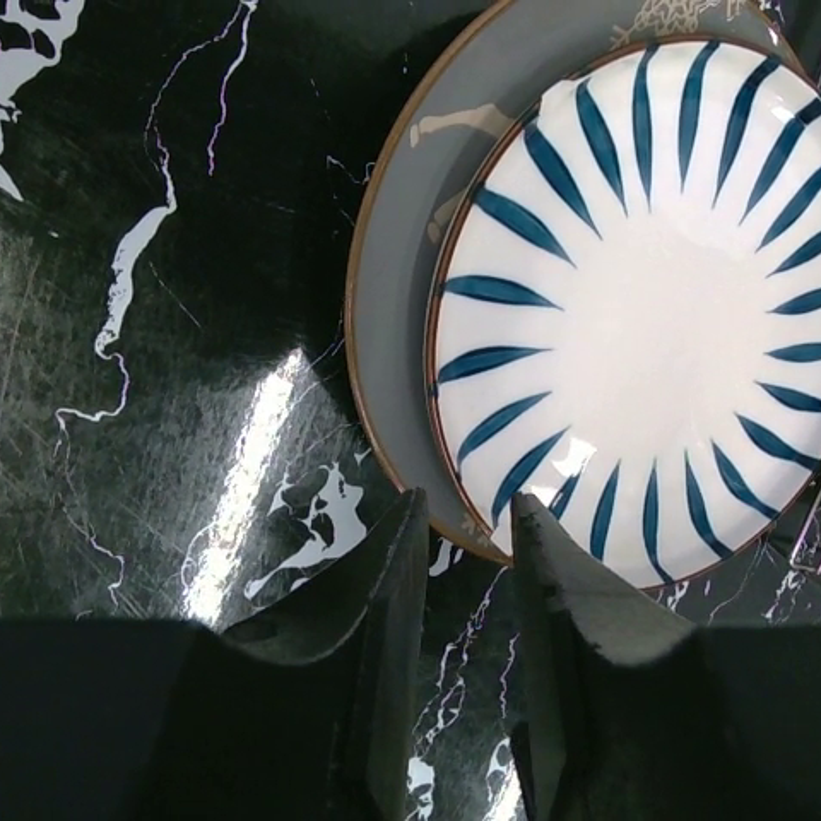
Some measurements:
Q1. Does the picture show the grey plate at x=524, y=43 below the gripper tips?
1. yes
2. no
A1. 2. no

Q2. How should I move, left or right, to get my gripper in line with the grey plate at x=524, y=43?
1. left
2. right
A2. 2. right

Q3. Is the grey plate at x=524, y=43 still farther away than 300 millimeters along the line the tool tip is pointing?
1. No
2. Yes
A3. 1. No

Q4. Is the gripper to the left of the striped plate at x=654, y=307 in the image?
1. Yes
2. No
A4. 1. Yes

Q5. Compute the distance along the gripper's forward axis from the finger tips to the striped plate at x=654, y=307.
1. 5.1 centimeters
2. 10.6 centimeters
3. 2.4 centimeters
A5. 2. 10.6 centimeters

